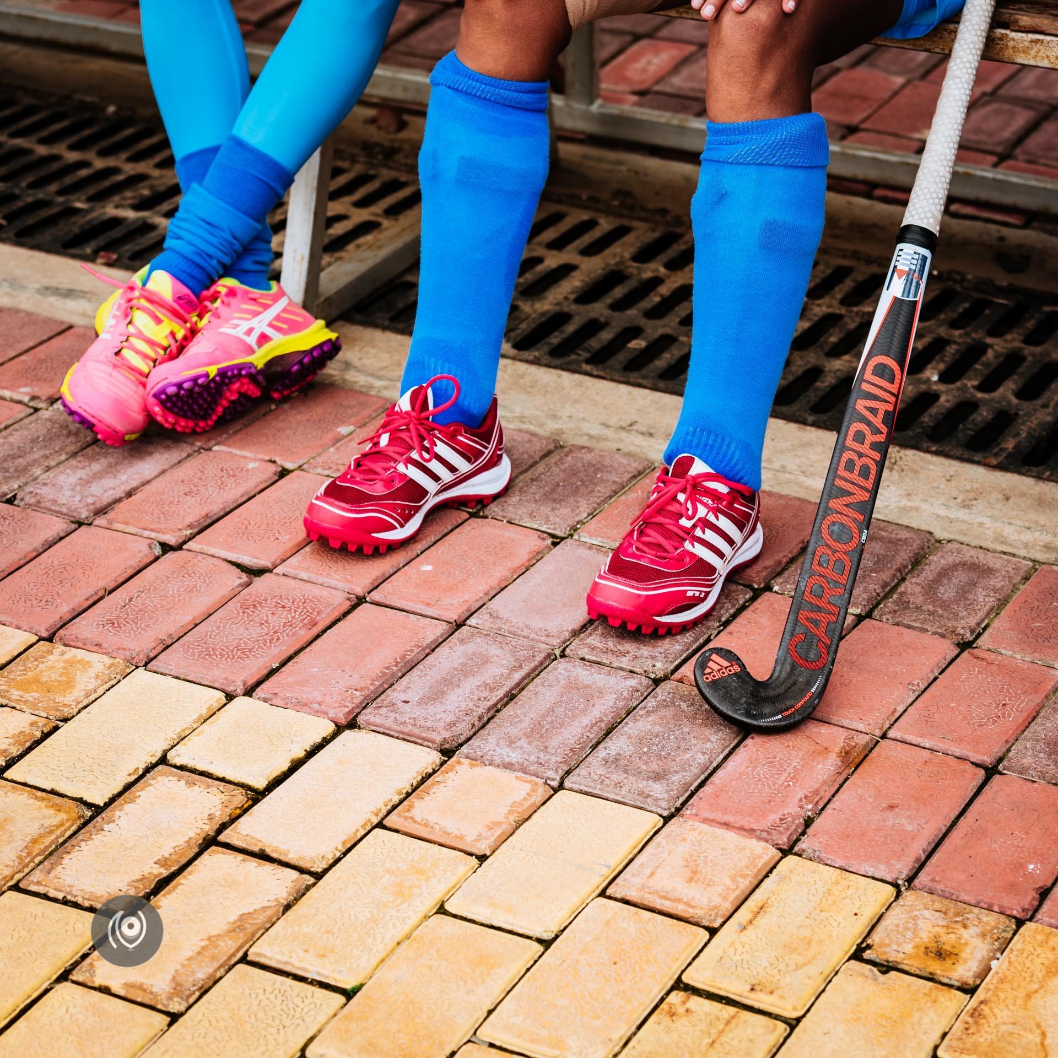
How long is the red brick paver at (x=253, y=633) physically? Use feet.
0.6 ft
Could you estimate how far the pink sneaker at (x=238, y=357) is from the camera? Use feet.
8.1 ft
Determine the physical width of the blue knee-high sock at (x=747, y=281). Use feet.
0.3 ft
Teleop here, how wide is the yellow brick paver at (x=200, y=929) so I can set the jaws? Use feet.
0.3 ft
